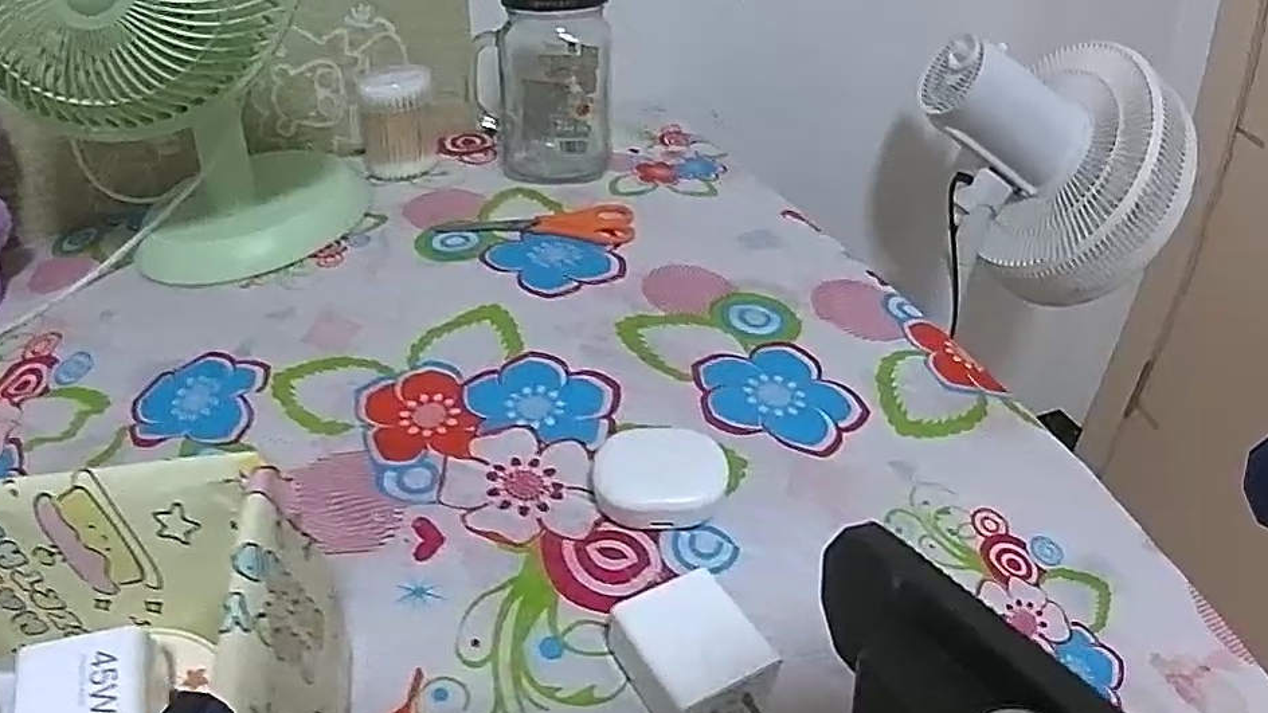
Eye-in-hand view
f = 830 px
After rotating this photo by 180 degrees, is the white plug adapter to the left or right of the cotton swab jar? left
Which side of the white plug adapter, right or left in the camera view, faces away from the white floor fan? left
In photo terms, if a rope tied to the white floor fan is pulled leftwards, does the white floor fan move toward the centre or away from the centre? toward the centre
From which side should air be blown at the cotton swab jar to move it away from the photo's middle, left or right? right
